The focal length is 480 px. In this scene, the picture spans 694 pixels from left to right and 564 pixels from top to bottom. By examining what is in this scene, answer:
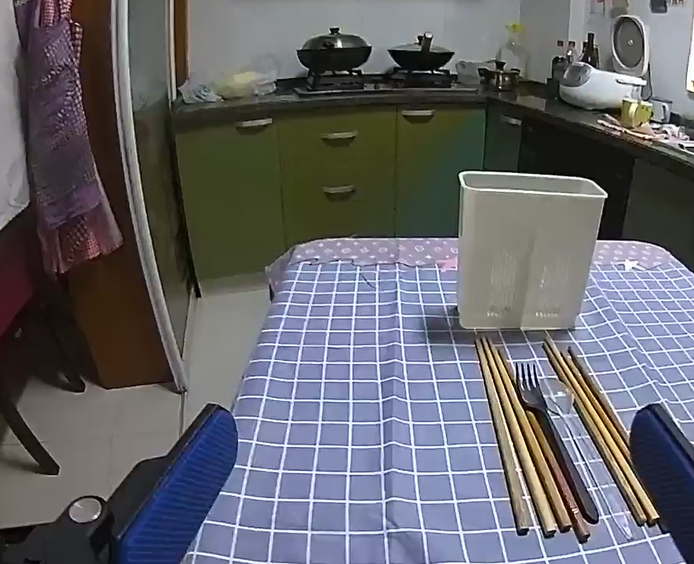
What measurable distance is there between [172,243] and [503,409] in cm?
155.7

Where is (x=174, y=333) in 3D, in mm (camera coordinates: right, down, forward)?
(-555, 160, 1447)

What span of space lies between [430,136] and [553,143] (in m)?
0.570

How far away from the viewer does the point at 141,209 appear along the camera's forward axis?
123.5cm

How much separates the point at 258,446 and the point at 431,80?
196.9 centimetres

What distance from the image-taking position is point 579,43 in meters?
1.863

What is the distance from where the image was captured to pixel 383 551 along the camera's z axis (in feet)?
0.927

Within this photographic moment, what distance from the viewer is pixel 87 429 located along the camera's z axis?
4.449 feet

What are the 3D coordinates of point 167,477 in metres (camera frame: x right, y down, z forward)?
(-0.038, 0.039, 0.087)

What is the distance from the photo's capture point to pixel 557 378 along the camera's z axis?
0.421m

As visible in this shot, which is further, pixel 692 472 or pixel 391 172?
pixel 391 172

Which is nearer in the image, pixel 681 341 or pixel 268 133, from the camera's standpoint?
pixel 681 341

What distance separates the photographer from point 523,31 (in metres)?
2.198

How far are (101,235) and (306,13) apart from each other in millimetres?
1478

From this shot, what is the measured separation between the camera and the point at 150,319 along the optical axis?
4.693ft

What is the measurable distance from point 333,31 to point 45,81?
1298 mm

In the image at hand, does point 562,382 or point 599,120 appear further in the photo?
point 599,120

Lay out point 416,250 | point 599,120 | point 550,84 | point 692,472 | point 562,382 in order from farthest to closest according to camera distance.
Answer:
point 550,84 > point 599,120 > point 416,250 > point 562,382 > point 692,472

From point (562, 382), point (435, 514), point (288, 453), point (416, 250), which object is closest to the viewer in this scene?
point (435, 514)

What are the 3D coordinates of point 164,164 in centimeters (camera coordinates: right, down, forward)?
(-68.5, -42.4, 164.1)

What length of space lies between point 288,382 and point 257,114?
4.937 feet

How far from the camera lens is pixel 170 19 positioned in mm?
1653

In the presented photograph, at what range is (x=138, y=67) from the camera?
1267 mm
